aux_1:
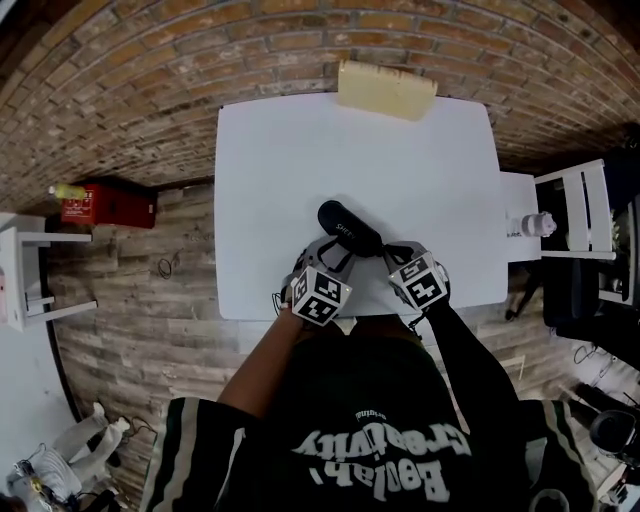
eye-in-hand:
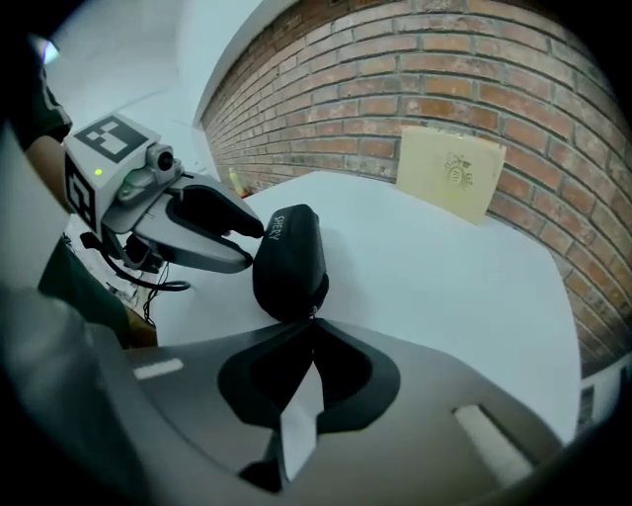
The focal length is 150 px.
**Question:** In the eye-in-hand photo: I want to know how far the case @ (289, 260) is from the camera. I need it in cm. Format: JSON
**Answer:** {"answer_cm": 11.5}

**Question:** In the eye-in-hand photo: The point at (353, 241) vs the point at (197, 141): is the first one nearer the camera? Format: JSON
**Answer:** {"answer": true}

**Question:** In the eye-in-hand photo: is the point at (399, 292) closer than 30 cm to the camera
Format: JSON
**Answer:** {"answer": true}

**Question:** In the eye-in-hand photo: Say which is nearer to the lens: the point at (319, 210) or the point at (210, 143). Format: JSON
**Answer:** {"answer": "point at (319, 210)"}

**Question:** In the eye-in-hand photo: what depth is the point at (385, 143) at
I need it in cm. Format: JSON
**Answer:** {"answer_cm": 35.3}

